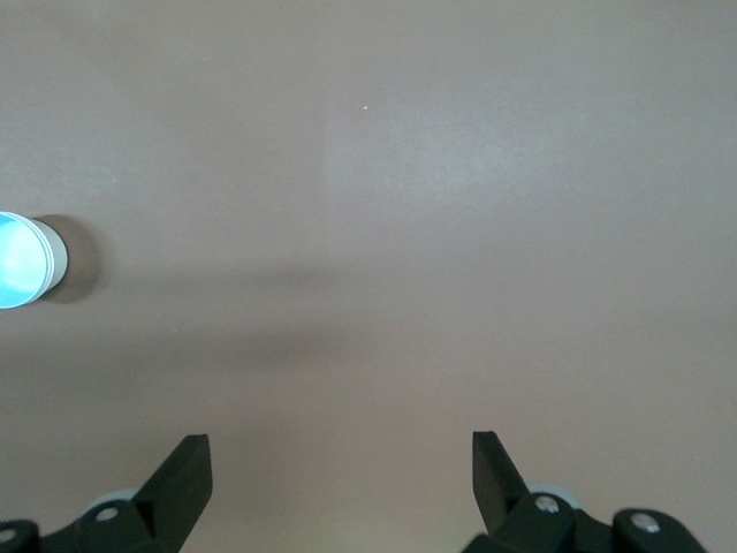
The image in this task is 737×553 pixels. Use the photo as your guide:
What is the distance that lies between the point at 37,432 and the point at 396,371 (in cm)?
53.2

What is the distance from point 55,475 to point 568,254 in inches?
31.60

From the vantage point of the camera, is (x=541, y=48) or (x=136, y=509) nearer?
(x=136, y=509)

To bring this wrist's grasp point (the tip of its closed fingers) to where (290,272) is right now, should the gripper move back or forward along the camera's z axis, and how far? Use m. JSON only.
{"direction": "forward", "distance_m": 0.439}

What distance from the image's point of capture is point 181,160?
580mm

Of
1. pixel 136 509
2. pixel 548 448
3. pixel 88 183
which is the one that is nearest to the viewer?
pixel 136 509

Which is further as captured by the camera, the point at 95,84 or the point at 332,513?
the point at 332,513

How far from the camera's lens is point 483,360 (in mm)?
619

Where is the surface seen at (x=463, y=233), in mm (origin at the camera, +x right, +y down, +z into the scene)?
(122, -59, 590)

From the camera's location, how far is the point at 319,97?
1.854 feet

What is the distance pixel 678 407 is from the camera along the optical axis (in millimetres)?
629

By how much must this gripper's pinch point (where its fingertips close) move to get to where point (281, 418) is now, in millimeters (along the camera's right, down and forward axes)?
(-118, 142, 474)

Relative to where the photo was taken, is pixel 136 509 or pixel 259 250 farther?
pixel 259 250

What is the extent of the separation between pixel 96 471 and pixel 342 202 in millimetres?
539

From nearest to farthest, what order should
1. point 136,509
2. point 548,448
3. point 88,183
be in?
point 136,509, point 88,183, point 548,448

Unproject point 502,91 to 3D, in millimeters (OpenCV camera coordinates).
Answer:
(166, -236, 561)

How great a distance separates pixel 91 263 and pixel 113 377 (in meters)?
0.16

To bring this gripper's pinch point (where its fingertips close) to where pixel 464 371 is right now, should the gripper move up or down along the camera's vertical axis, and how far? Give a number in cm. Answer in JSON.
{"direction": "down", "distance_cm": 7.0}

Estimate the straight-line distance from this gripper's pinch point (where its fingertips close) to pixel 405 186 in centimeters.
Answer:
45.8

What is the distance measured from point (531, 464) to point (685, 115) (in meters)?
0.52

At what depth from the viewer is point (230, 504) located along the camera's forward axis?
661mm

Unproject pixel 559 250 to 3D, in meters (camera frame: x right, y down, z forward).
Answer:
(0.250, -0.037, 0.593)

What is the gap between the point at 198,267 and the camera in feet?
1.98

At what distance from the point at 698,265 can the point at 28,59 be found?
914mm

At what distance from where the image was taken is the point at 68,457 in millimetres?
650

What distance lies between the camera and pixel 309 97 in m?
0.56

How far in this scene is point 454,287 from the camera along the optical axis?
0.60 m
